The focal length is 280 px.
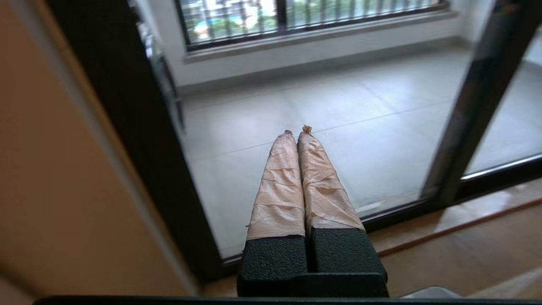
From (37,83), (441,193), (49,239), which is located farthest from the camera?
(441,193)

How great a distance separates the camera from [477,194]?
3.746 ft

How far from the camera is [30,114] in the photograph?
45.9cm

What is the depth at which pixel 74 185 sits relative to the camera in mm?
561

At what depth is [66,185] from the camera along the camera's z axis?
0.556 metres

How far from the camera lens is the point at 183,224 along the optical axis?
831 millimetres

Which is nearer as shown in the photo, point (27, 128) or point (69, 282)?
point (27, 128)

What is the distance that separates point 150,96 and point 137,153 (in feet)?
0.485

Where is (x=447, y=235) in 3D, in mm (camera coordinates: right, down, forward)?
(669, 299, 1035)

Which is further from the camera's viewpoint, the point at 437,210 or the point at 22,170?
the point at 437,210

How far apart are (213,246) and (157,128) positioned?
47.4cm

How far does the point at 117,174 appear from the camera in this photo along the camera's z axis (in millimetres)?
567

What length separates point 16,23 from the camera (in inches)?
15.03

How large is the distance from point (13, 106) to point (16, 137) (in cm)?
6.4

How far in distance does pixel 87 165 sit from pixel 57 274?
1.310 ft

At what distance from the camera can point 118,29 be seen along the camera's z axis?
0.500 metres

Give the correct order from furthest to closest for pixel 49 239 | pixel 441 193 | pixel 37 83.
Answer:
pixel 441 193 > pixel 49 239 > pixel 37 83

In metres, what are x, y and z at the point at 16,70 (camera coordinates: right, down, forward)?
(-0.388, -0.131, 0.416)

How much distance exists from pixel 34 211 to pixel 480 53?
115.4cm

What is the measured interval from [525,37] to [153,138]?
921 millimetres

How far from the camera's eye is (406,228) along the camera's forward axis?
3.511 ft

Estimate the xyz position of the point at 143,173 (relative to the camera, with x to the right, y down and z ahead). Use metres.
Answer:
(-0.318, 0.041, 0.686)
